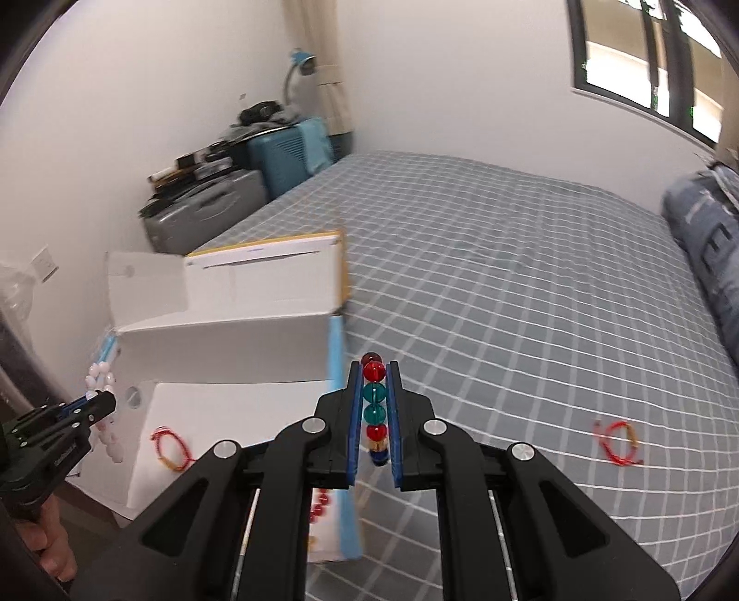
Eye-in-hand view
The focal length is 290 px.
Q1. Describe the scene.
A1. A black gripper holds a string of colourful beads above a bed, with an open white box on the left and a thin cord bracelet lying on the right. Cases and other clutter are piled against the wall at the back left, and there is a window at the upper right. Another gripper, holding a string of pale beads, reaches in from the left edge.

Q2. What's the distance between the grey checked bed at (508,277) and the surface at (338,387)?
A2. Somewhere around 44.5 cm.

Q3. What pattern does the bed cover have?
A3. It has a checked grid of pale lines on a grey background.

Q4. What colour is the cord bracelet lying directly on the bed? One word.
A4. Red

